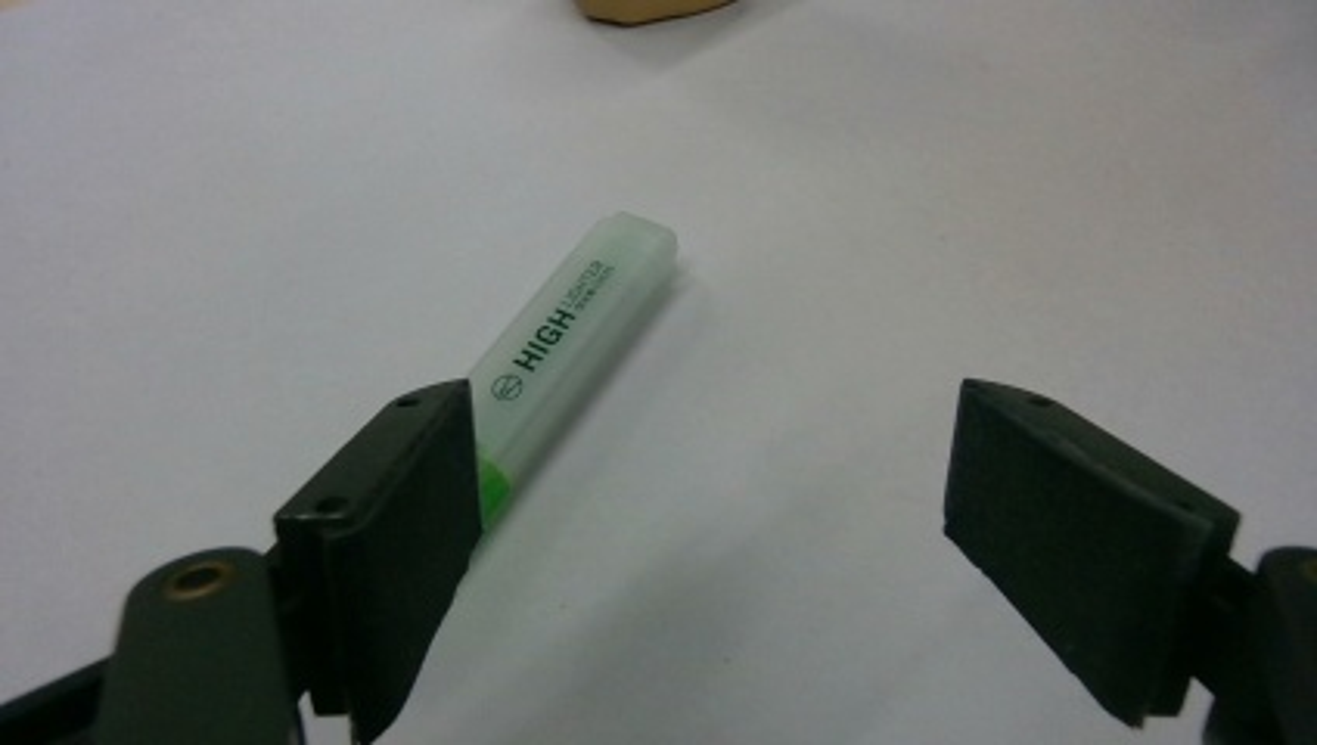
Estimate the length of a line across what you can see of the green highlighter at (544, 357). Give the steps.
True size ≈ 2.7 cm
Edges: (507, 330), (590, 390)
Size in pixels = √((590 - 507)² + (390 - 330)²) = 102 px
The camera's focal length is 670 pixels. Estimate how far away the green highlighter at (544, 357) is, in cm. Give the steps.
Distance = focal length · true size / size in pixels = 670 · 2.7 / 102 = 17.7 cm
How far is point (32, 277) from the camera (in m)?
0.204
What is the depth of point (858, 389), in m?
0.174
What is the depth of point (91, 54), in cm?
28.1
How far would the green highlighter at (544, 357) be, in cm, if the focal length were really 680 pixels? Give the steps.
Distance = focal length · true size / size in pixels = 680 · 2.7 / 102 = 18.0 cm
